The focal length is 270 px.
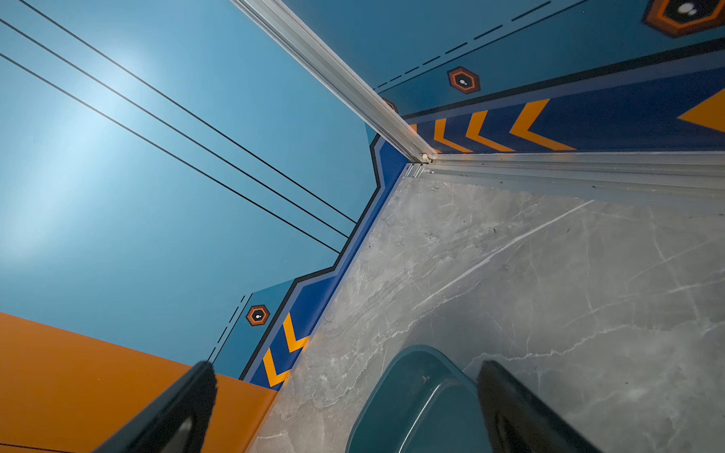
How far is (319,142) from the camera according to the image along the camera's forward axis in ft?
1.74

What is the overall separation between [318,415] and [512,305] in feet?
1.12

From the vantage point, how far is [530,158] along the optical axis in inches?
15.91

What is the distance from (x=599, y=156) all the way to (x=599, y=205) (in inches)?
4.14

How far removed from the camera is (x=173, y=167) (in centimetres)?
43.4

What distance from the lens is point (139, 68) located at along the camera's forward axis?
388 mm

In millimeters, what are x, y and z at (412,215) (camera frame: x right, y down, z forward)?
(86, -18, 486)

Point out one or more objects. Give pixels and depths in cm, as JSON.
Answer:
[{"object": "dark blue tray", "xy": [419, 403], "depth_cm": 30.3}]

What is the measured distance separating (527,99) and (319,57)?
1.091ft

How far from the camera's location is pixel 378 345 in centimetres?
40.8

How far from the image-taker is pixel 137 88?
0.39 m

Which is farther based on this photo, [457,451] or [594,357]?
[457,451]

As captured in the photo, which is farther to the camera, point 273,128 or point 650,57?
point 273,128

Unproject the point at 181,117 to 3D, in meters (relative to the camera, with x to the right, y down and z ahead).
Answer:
(-0.300, -0.169, 0.424)

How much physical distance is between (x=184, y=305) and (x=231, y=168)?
0.26 metres

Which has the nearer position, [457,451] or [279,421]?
[457,451]

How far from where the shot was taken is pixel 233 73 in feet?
1.45

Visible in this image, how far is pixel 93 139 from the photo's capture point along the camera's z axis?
38.2 cm
